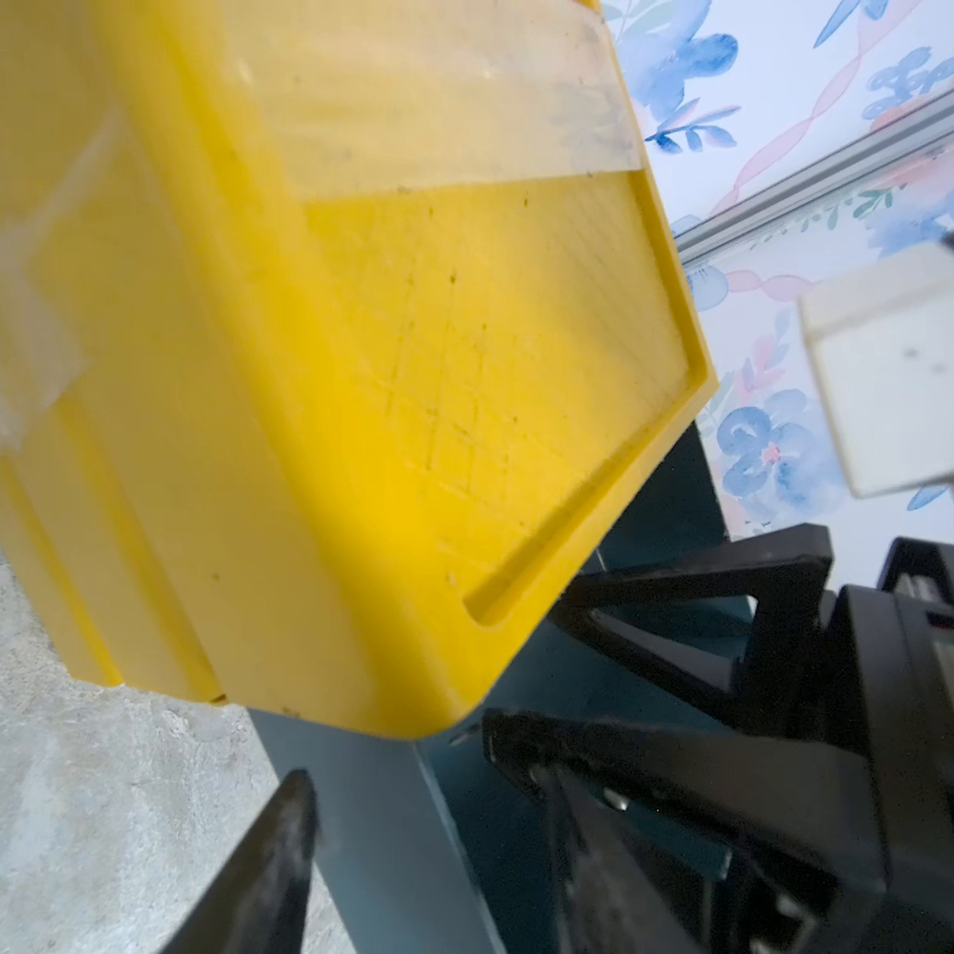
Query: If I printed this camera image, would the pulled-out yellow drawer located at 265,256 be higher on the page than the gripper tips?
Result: yes
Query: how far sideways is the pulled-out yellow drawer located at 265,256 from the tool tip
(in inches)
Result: left by 0.8
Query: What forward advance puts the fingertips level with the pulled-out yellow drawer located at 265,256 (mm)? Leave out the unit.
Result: 10
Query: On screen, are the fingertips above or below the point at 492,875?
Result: above
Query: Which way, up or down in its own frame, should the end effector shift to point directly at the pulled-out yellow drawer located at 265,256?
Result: up
